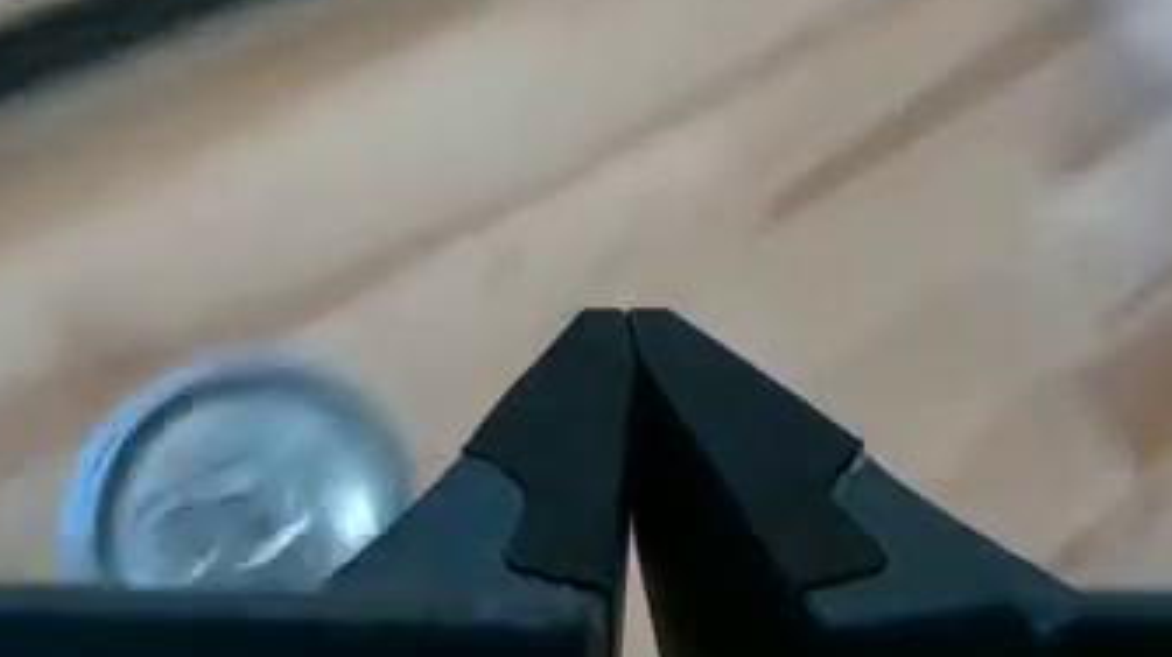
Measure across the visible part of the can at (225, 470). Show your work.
True span: about 5.4 cm
Endpoints: (78, 470), (411, 470)
Apparent span = 411 - 78 = 333 px
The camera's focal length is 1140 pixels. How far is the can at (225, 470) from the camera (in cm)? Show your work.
Distance = focal length * true span / apparent span = 1140 * 5.4 / 333 = 18.5 cm
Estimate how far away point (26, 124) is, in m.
0.318
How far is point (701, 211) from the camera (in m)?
0.365
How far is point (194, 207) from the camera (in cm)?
32.3
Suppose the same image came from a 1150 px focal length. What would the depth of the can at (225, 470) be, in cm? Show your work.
Distance = focal length * true span / apparent span = 1150 * 5.4 / 333 = 18.6 cm
